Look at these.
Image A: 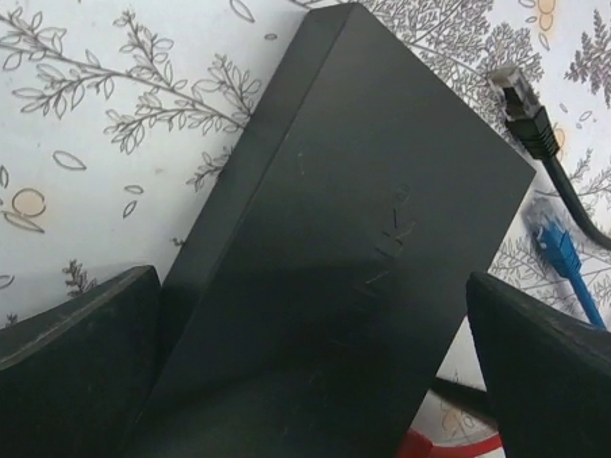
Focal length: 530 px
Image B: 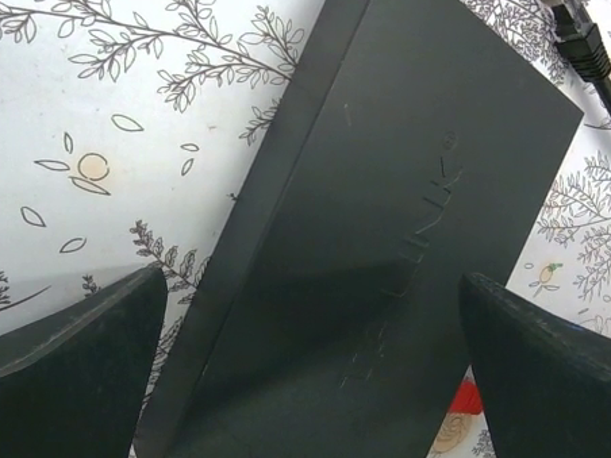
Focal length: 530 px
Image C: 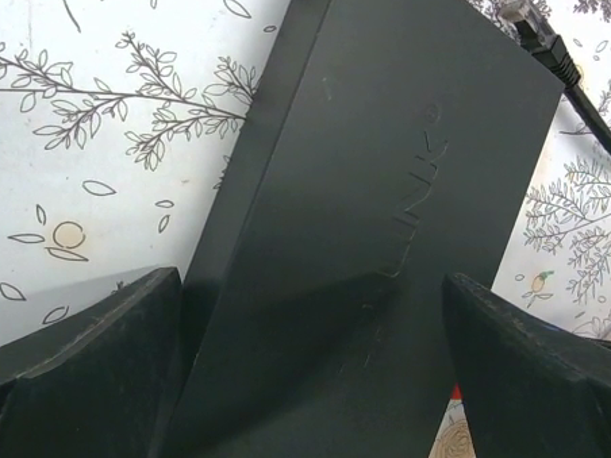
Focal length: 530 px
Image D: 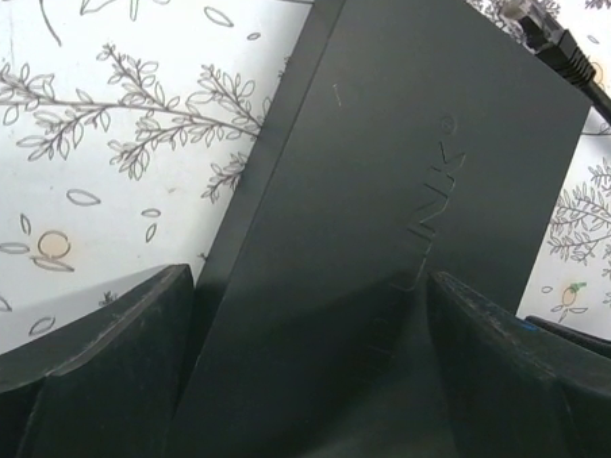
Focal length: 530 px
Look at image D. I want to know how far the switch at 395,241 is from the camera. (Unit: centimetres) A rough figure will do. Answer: around 15 cm
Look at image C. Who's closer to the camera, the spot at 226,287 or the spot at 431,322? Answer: the spot at 226,287
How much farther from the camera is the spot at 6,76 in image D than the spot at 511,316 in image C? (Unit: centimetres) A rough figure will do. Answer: 2 cm
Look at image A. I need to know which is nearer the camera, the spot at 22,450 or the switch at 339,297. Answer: the spot at 22,450
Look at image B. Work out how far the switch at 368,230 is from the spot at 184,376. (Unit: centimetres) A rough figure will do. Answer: around 7 cm
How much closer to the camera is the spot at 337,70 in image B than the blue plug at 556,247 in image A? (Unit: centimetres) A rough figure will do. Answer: 10 cm
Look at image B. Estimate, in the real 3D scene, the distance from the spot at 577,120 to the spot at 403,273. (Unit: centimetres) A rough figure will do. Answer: around 9 cm
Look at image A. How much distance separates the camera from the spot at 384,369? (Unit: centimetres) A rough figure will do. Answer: around 17 cm
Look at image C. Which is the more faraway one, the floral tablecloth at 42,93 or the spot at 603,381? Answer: the floral tablecloth at 42,93
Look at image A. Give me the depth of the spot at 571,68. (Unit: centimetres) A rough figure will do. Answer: around 23 cm
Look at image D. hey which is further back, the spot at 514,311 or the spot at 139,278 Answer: the spot at 514,311
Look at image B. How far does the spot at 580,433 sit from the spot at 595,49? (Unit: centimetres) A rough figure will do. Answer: around 17 cm
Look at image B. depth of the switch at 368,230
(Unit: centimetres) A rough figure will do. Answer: around 15 cm
